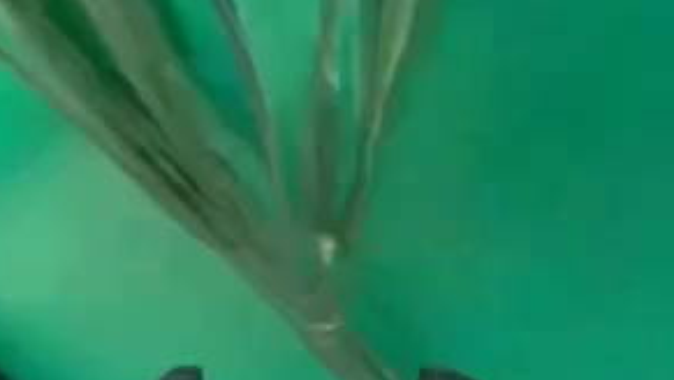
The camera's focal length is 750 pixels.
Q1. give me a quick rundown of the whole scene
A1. A blurry, dull green-brown plant-like stem comes up from the bottom of the frame and fans out into long narrow strips toward the top and upper left. Everything behind it is plain green. Two small dark shapes, probably the gripper's tips, poke in at the bottom edge.

Q2. What depth would a depth sensor at the camera report for pixel x=524, y=300 (cm)? Answer in a sentence.
A2. The camera is separated from pixel x=524, y=300 by 13.6 centimeters.

Q3. What depth would a depth sensor at the camera report for the leafy green stem at x=292, y=244 (cm)? Answer in a sentence.
A3. The distance between the camera and the leafy green stem at x=292, y=244 comes out to 13.9 centimeters.

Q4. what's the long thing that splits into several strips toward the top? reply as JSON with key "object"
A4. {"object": "plant-like stem with long narrow leaves"}

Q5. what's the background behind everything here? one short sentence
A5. It's a plain, smooth green backdrop or surface.

Q6. Range to pixel x=334, y=216 (cm)? Answer in a sentence.
A6. Looking through the camera, pixel x=334, y=216 is about 13.5 centimeters away.

